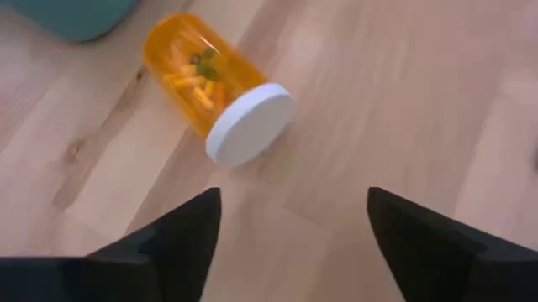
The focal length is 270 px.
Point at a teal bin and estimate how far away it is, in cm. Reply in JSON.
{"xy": [79, 20], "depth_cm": 15.0}
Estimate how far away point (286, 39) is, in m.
0.160
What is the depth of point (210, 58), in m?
0.122
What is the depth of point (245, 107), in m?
0.105
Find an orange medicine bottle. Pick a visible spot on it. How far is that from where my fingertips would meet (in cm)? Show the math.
Where the fingertips would meet: pixel (296, 200), depth ≈ 11.0 cm
Orange medicine bottle: pixel (236, 106), depth ≈ 10.5 cm
Ahead = object depth - fingertip depth = 10.5 - 11.0 = -0.5 cm
Right of the fingertips ≈ -2.4 cm
Down from the fingertips ≈ -3.7 cm
Distance = sqrt(ahead^2 + right^2 + down^2) = sqrt((-0.5)^2 + (-2.4)^2 + (-3.7)^2) = 4.4 cm
